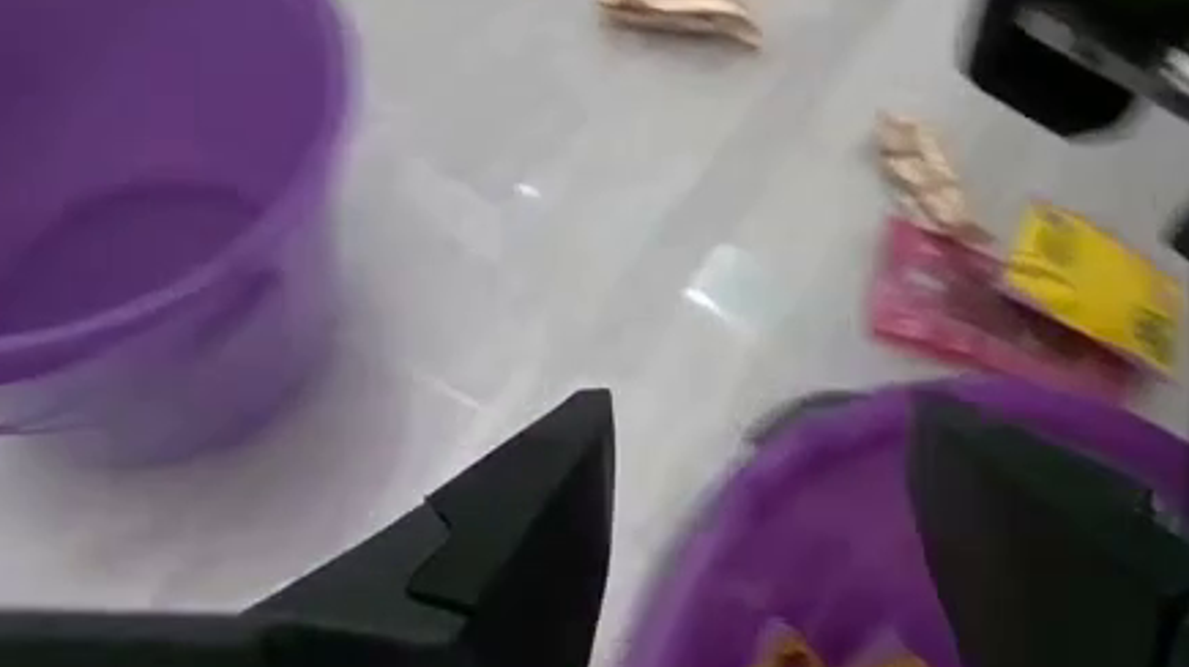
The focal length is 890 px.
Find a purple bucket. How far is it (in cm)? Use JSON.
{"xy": [77, 39], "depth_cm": 26.1}
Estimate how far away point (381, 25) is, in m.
0.38
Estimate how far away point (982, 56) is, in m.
0.19
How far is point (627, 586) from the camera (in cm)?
28.3
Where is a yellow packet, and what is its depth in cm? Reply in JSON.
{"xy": [1078, 277], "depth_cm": 37.0}
